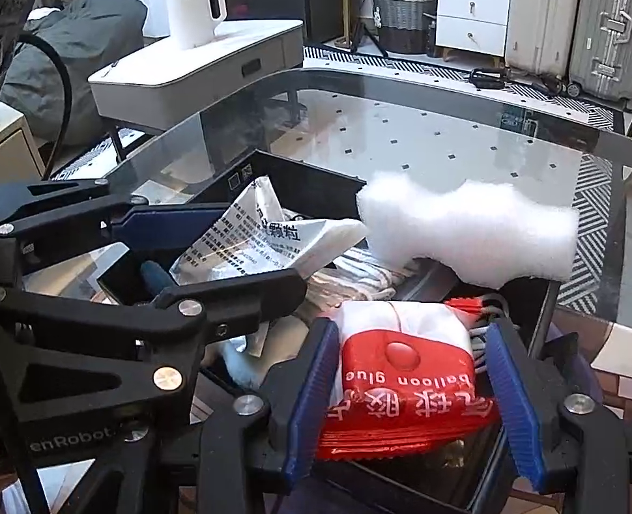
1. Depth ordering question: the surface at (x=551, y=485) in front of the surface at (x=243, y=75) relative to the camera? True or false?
true
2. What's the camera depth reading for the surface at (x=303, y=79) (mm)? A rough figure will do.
540 millimeters
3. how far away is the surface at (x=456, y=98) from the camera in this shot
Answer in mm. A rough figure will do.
440 millimeters
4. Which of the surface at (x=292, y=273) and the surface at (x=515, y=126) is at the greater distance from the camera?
the surface at (x=515, y=126)
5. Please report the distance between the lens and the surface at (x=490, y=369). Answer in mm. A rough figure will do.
102 millimeters
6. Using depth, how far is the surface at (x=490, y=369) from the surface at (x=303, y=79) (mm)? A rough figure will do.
529 millimeters
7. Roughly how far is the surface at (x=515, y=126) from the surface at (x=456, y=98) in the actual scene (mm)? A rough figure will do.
85 millimeters
